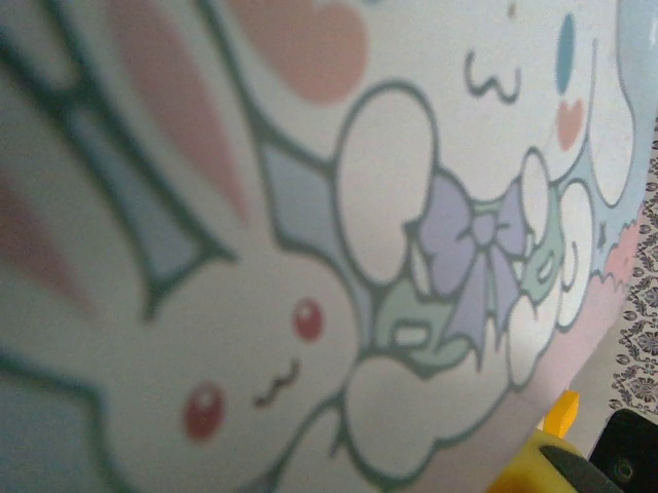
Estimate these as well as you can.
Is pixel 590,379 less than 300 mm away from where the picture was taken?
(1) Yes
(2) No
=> 2
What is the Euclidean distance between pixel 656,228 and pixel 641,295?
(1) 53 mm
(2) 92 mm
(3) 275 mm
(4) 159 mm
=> 2
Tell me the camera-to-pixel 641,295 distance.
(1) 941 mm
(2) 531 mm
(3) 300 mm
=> 2
